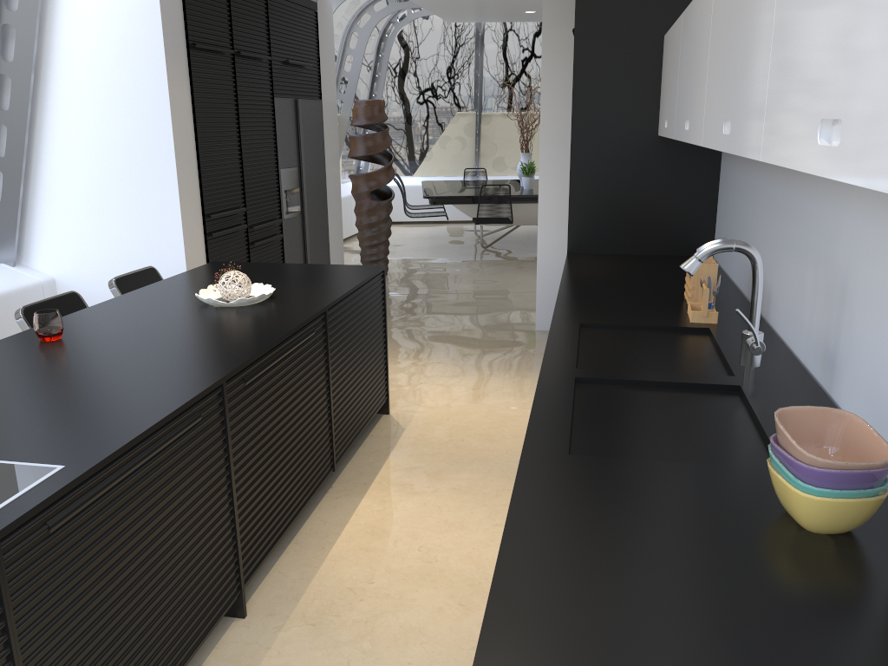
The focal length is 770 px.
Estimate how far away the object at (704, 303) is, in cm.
298.6
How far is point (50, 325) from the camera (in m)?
2.739
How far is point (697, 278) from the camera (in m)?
3.158
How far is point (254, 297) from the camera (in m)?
3.341
